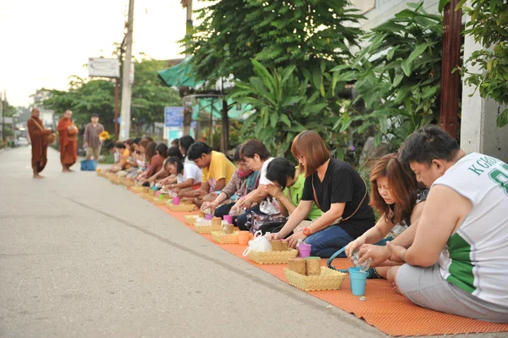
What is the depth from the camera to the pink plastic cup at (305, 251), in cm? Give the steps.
Edge pixels: (304, 242), (304, 257)
Actual span across the line of sight ≈ 14.5 cm
Apparent span = 257 − 242 = 15 px
Focal length ≈ 690 px
Depth = focal length × actual span / apparent span = 690 × 14.5 / 15 = 667.0 cm
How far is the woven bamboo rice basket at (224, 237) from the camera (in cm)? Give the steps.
Edge pixels: (211, 237), (238, 237)
Actual span across the line of sight ≈ 31.5 cm
Apparent span = 238 − 211 = 27 px
Depth = focal length × actual span / apparent span = 690 × 31.5 / 27 = 805.0 cm
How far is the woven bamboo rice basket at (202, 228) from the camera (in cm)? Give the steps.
Edge pixels: (194, 228), (211, 228)
Actual span across the line of sight ≈ 22.7 cm
Apparent span = 211 − 194 = 17 px
Depth = focal length × actual span / apparent span = 690 × 22.7 / 17 = 921.4 cm
